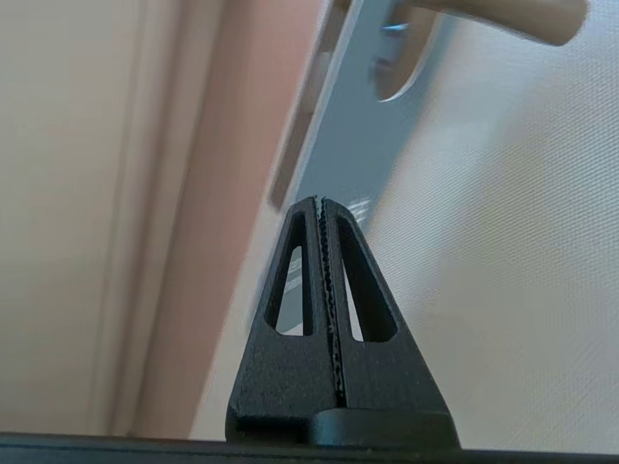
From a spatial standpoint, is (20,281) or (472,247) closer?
(472,247)

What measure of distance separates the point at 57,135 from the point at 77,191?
3.27 inches

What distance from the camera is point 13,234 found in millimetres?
540

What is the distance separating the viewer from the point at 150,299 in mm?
715

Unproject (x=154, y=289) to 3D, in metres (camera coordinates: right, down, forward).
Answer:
(-0.271, 0.100, 0.707)

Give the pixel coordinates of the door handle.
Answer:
(509,15)

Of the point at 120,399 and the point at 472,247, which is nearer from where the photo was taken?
the point at 472,247

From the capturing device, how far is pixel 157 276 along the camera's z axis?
2.292 ft

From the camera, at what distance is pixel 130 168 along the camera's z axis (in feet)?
1.917

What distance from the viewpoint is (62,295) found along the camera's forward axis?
62.0 centimetres

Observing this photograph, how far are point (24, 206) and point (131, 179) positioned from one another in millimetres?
144

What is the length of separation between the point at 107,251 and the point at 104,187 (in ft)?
0.353

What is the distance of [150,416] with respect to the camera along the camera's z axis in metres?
0.798

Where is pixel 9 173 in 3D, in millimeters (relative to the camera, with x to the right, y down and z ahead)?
(-387, -75, 505)

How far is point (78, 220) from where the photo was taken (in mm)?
580

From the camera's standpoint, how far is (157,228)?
0.655m

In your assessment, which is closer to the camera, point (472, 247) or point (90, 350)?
point (472, 247)

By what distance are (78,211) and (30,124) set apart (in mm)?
134

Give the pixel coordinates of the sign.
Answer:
(353,149)
